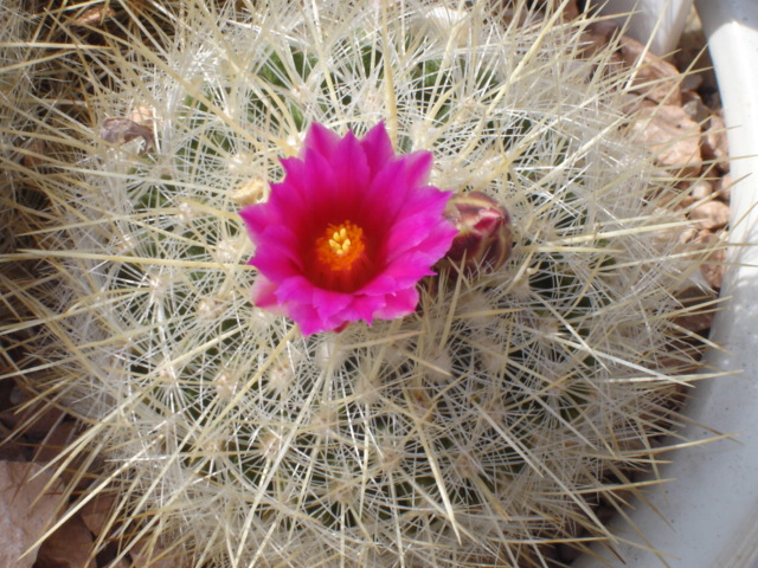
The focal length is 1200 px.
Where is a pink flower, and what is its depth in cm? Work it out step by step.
Pixel: (347, 232)
Opposite edges: (274, 310), (425, 152)
Span in the image = sqrt((425 - 274)**2 + (310 - 152)**2) = 219 px
Real span ~ 3.1 cm
Distance from the camera = focal length * real span / span in the image = 1200 * 3.1 / 219 = 17.0 cm
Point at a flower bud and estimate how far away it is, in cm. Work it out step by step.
Pixel: (477, 233)
Opposite edges: (477, 192), (477, 272)
Span in the image = 272 - 192 = 80 px
Real span ~ 1.2 cm
Distance from the camera = focal length * real span / span in the image = 1200 * 1.2 / 80 = 18.0 cm
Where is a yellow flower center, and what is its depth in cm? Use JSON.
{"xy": [340, 246], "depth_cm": 17.3}
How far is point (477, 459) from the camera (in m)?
0.19
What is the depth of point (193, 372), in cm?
18.7
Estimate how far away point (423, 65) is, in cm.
19.9
